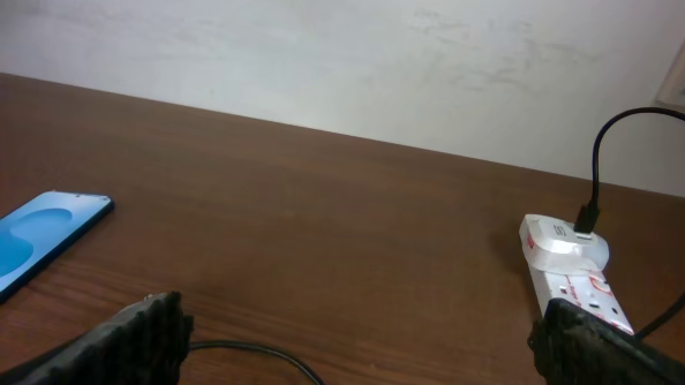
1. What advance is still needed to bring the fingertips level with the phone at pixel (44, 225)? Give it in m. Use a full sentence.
The approach depth from the fingertips to the phone at pixel (44, 225) is about 0.218 m.
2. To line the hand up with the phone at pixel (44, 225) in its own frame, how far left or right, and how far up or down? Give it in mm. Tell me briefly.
It's 298 mm left and 112 mm down.
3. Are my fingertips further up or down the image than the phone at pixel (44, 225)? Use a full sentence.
The fingertips are further down in the image.
